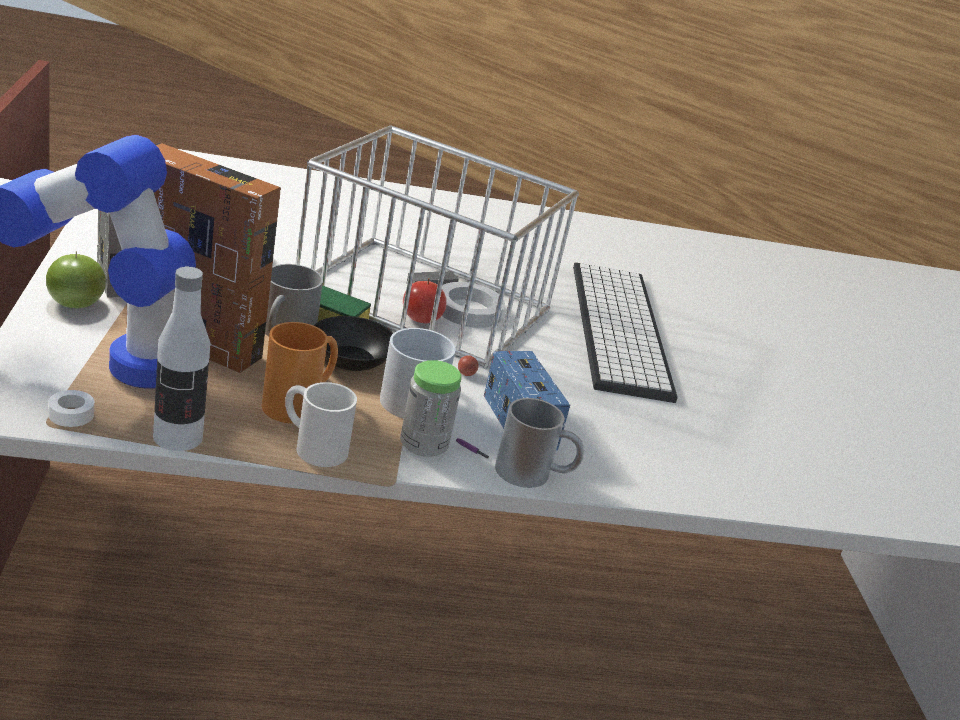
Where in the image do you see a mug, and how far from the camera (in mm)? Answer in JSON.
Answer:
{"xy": [533, 444], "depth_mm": 1403}

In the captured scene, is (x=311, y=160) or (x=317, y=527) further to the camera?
(x=317, y=527)

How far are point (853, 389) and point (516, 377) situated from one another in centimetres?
66.7

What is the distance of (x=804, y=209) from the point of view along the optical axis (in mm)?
3952

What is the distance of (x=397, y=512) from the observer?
8.765 feet

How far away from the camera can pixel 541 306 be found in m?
1.883

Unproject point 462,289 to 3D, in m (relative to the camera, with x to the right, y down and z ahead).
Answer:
(-0.029, -0.118, 1.856)

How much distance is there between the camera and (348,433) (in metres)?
1.386

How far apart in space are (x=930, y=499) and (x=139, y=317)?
3.720 ft

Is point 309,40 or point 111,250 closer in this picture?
point 111,250

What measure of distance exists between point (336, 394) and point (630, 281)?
0.786 metres

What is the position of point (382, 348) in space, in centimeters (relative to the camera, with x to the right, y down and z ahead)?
(-14.4, -1.7, 164.1)

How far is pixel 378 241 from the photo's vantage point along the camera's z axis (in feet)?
6.481

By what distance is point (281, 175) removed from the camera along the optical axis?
218.1 centimetres

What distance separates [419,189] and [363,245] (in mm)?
352

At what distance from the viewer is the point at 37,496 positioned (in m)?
2.475

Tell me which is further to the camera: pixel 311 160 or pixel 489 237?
pixel 489 237

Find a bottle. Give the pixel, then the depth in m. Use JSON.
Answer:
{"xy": [182, 368], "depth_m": 1.303}

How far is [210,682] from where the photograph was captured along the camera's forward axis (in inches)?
83.37
